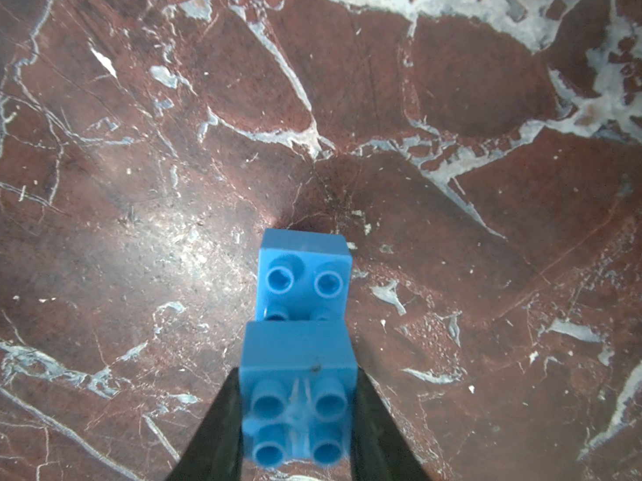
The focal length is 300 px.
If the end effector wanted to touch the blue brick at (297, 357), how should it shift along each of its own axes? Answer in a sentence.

The move is 0.0 centimetres to the right, 1.7 centimetres up and 0.6 centimetres back.

